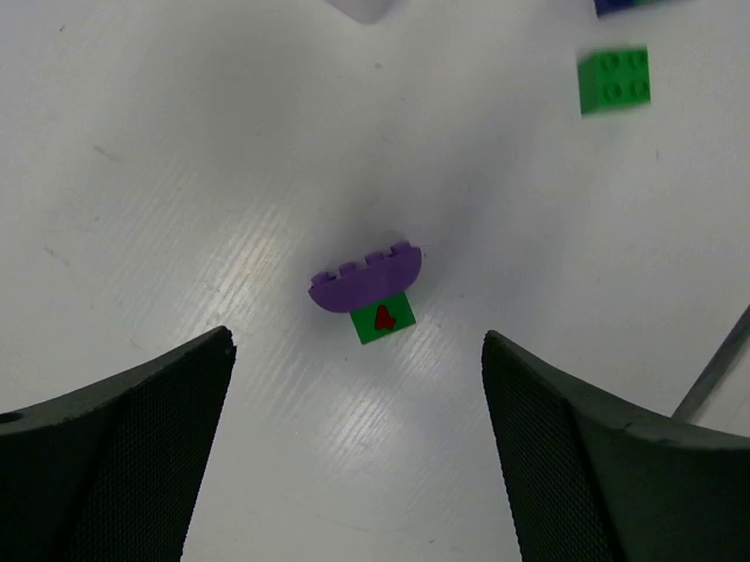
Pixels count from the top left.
**Question:** Along the approach vector, what's the offset from the TCP to the green brick at (613,76) (m)?
**Answer:** 0.171

**Question:** Is the green brick at (613,76) leftwards compared to the claw?
**Answer:** No.

